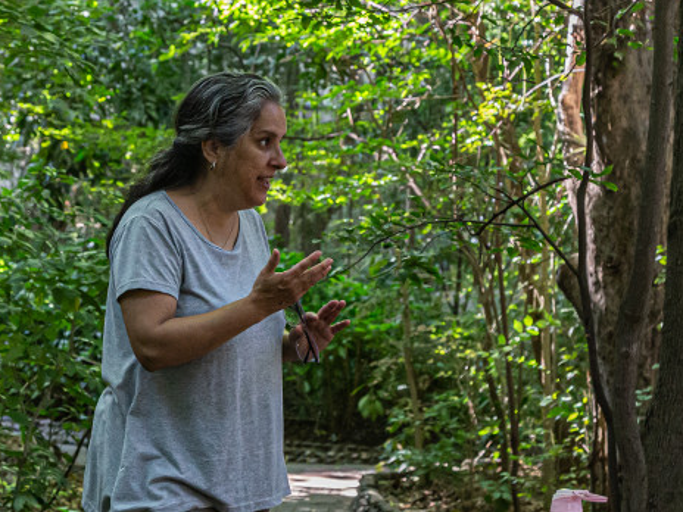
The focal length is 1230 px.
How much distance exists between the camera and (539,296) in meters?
9.28

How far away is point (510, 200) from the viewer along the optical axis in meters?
4.44

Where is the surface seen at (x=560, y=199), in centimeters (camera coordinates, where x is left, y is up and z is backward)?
(-130, 34, -750)

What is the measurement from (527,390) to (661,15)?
600 cm

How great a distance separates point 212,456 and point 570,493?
0.95 m

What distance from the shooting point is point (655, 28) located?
4.03 m

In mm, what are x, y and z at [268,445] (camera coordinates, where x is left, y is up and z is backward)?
(176, -457, -2964)

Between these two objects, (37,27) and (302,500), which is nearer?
(37,27)

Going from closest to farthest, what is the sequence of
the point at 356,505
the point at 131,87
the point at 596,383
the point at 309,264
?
the point at 309,264 < the point at 596,383 < the point at 356,505 < the point at 131,87

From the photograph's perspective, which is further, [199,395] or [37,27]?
[37,27]

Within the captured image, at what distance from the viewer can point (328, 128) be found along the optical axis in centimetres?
1049

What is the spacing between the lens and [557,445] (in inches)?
338

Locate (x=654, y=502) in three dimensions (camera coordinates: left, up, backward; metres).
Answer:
(-0.99, -0.79, -4.01)

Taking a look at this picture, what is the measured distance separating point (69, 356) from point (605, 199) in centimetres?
255

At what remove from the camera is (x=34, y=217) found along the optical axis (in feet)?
19.6

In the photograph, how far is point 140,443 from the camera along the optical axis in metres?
2.81

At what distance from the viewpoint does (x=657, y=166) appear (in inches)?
157

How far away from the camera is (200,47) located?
15598 millimetres

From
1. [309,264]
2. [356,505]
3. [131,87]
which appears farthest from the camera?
[131,87]

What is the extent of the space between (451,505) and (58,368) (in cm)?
603

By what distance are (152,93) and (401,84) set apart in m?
5.48

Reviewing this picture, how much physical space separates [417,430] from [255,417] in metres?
8.66

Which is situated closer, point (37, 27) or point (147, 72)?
point (37, 27)
